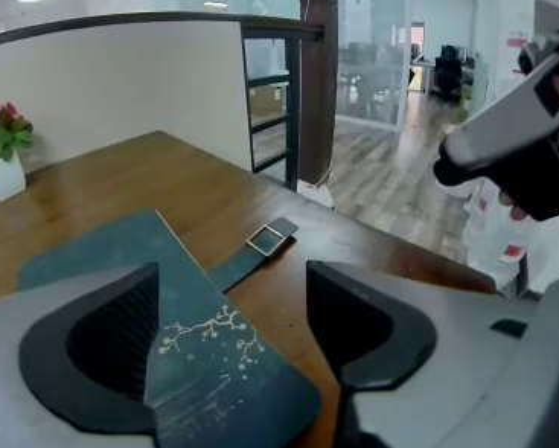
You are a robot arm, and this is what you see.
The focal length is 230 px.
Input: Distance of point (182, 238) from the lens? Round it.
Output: Somewhere near 20 cm.
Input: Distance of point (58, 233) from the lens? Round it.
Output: Somewhere near 19 cm.
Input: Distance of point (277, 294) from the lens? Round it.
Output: Somewhere near 17 cm.
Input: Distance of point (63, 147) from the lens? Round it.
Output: Somewhere near 30 cm.
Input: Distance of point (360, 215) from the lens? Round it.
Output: Somewhere near 139 cm.
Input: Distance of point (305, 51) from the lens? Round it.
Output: Somewhere near 88 cm.
